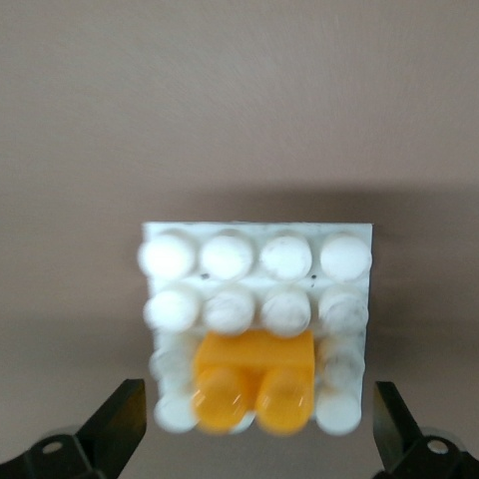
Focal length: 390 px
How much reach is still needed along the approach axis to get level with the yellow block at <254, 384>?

The yellow block at <254, 384>: 21 millimetres.

